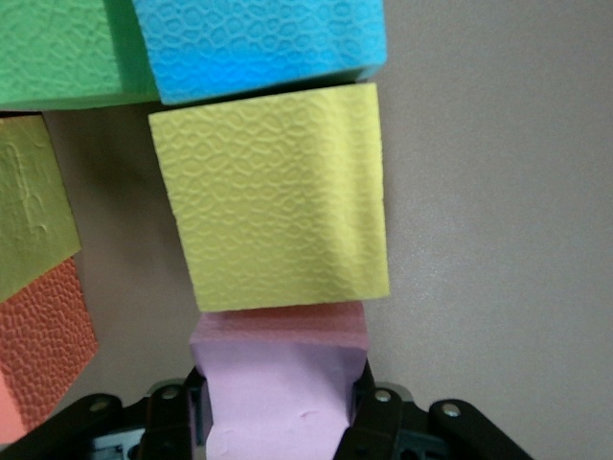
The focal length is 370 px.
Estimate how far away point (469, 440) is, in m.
0.094
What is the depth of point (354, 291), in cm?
11.0
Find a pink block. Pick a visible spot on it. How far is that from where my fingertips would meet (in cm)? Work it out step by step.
Where the fingertips would meet: pixel (286, 374), depth ≈ 16.4 cm
Pink block: pixel (282, 383), depth ≈ 12.8 cm
Forward = object depth - fingertip depth = 12.8 - 16.4 = -3.6 cm
Right of the fingertips ≈ 0.1 cm
Down from the fingertips ≈ -1.0 cm
Distance = sqrt(forward^2 + right^2 + down^2) = sqrt((-3.6)^2 + 0.1^2 + (-1.0)^2) = 3.7 cm
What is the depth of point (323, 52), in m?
0.089
